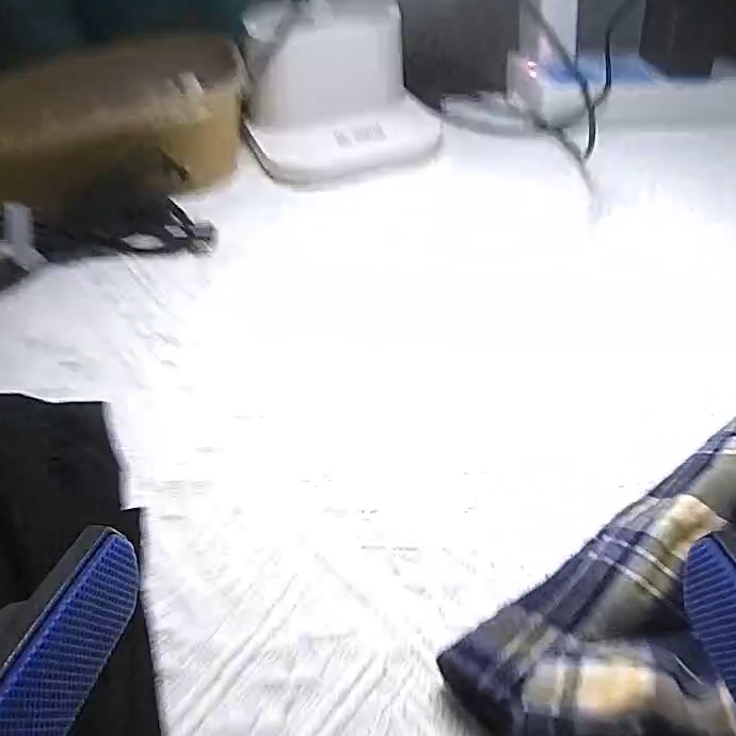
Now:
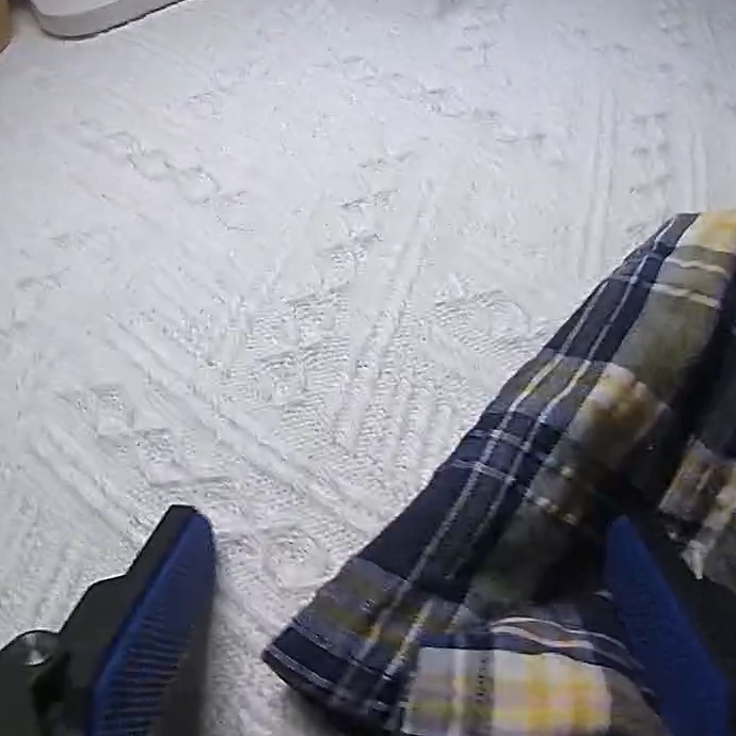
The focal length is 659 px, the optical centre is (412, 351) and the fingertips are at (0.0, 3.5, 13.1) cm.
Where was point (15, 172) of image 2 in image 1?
[249, 290]
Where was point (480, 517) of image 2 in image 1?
[592, 583]
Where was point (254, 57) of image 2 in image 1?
[443, 230]
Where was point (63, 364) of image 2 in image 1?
[293, 450]
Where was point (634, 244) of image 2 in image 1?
[713, 429]
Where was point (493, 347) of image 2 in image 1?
[610, 487]
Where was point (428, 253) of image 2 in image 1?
[569, 411]
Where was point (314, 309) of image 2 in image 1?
[487, 440]
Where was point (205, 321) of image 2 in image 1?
[406, 437]
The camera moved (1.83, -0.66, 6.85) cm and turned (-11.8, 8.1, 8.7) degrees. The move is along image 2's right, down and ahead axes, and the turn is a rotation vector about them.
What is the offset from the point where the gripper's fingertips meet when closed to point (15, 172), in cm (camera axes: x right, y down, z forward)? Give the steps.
Same point in image 1: (249, 290)
Lens distortion: too large to triangulate
Depth by eye ≈ 18.5 cm
Right of the camera ≈ -13.3 cm
Down from the camera ≈ -6.0 cm
From the fingertips = (right, down, depth) − fingertips = (-13.3, -6.0, 18.5) − (0.0, 3.5, 13.1) = (-13.3, -9.5, 5.4) cm
If I closed now, would that point be between the fingertips? no
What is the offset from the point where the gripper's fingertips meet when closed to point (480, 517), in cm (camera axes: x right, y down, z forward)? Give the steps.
Same point in image 1: (592, 583)
Lens distortion: too large to triangulate
Depth by eye ≈ 10.2 cm
Right of the camera = (x − centre x) × depth ÷ focal length = (480 − 412) × 10.2 ÷ 659 = 1.1 cm
Down from the camera = (y − centre y) × depth ÷ focal length = (517 − 351) × 10.2 ÷ 659 = 2.6 cm
From the fingertips = (right, down, depth) − fingertips = (1.1, 2.6, 10.2) − (0.0, 3.5, 13.1) = (1.1, -0.9, -2.9) cm
If I closed now, would that point be between the fingertips? maybe
